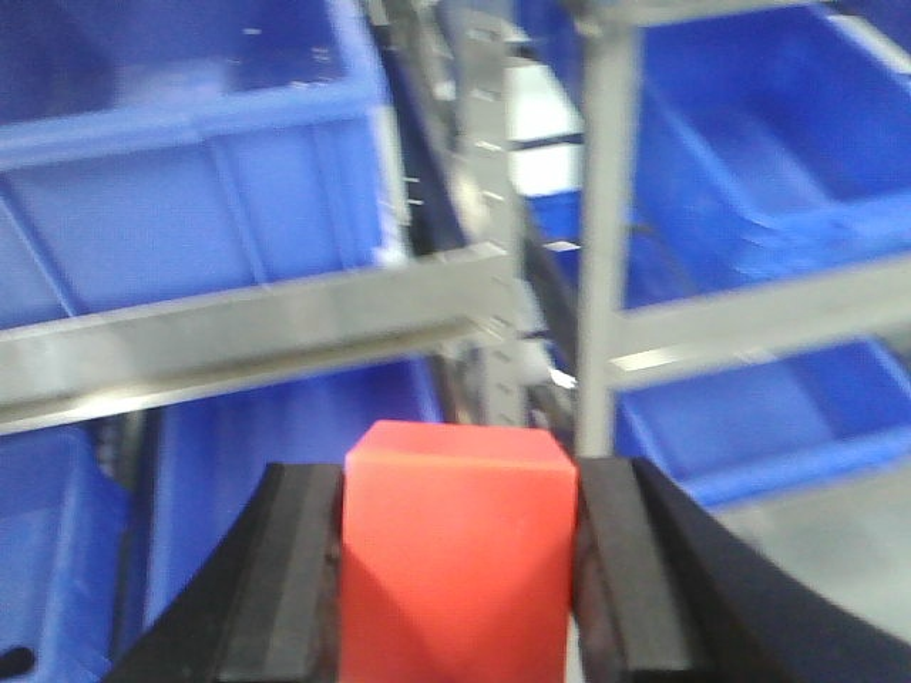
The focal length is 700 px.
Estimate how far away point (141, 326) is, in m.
0.540
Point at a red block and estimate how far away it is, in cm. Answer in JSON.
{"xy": [460, 512], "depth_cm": 10.0}
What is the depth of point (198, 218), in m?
0.502
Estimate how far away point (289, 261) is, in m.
0.547
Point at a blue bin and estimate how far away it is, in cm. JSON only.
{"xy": [64, 608], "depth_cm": 76.1}
